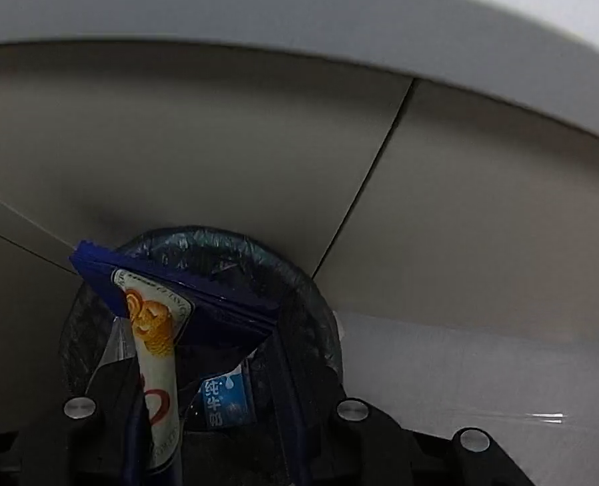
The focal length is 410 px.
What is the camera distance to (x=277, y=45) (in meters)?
0.120

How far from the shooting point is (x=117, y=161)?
0.910ft

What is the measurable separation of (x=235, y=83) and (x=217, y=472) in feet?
1.200

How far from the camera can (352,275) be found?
0.482 m

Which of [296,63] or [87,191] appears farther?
[87,191]

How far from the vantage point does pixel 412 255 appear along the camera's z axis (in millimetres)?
366

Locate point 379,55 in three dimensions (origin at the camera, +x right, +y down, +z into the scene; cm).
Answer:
(2.7, -5.8, 11.8)

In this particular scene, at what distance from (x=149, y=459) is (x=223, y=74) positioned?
0.505 ft

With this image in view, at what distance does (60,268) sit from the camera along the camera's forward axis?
2.135 feet

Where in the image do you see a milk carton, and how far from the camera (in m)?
(226, 396), 0.551 m

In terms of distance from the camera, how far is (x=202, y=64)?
0.536 feet

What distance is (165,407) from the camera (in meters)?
0.081

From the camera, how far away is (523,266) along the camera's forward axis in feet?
1.093

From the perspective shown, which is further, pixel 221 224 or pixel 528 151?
pixel 221 224

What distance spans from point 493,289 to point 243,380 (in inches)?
13.96

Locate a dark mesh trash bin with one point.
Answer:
(309,301)

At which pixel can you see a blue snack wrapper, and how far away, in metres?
(157, 317), 0.092 metres

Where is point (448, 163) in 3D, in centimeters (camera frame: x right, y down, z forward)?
(8.1, -4.2, 20.8)

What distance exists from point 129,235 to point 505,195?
1.453 feet

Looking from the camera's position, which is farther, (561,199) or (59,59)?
(561,199)
